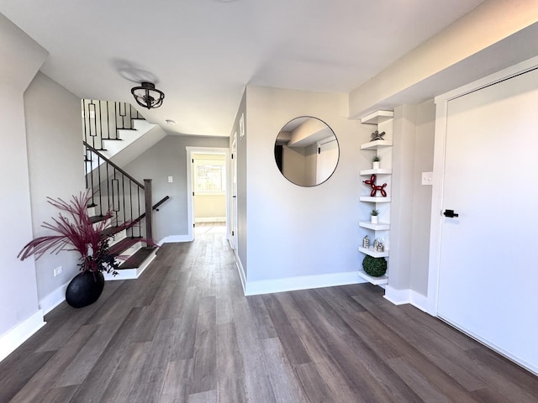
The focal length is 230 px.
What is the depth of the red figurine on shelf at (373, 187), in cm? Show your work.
Edge pixels: (364, 183), (386, 183)
Actual span: about 26.8 cm
Span in pixels = 386 - 364 = 22 px
Distance from the camera = focal length * actual span / span in pixels = 230 * 26.8 / 22 = 280.2 cm
